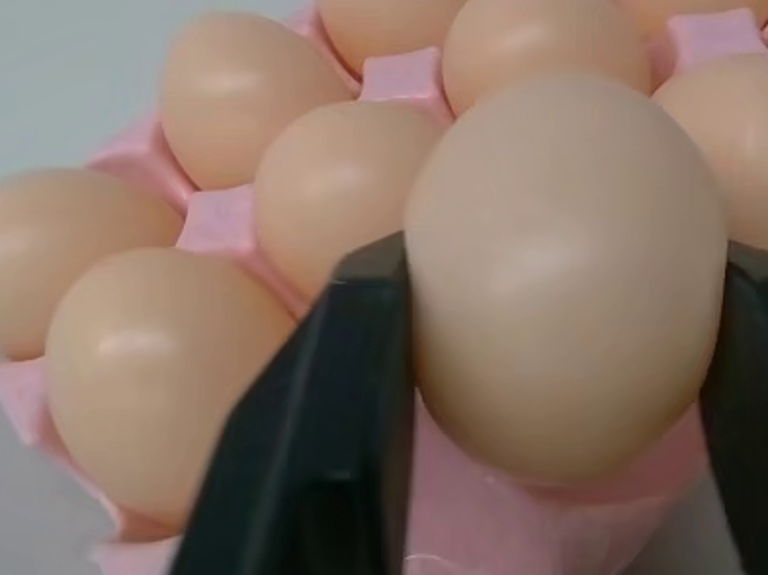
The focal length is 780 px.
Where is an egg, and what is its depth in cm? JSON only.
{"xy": [567, 274], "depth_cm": 7.7}
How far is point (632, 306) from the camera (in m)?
0.077
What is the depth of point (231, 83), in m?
0.152
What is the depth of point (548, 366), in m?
0.077
